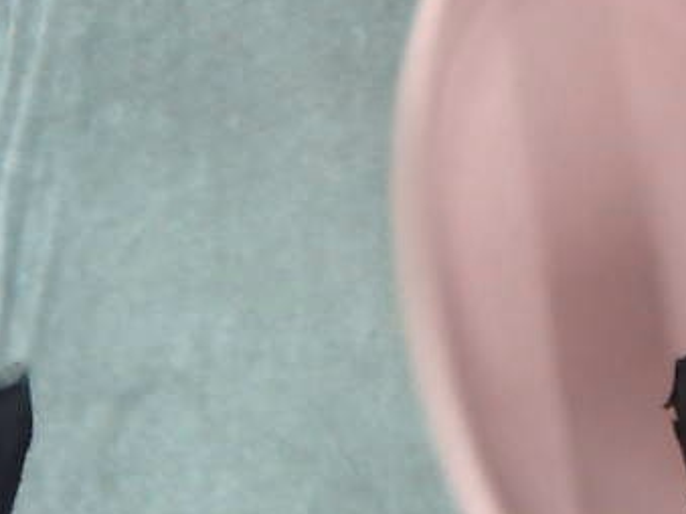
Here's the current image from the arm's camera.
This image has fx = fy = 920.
### Find the depth of point 338,310.
about 41.5 cm

### Point 634,385 is how far from the camera?
about 19.4 cm

### Could you work out the distance between point 387,268 and point 296,474?
about 10.2 cm

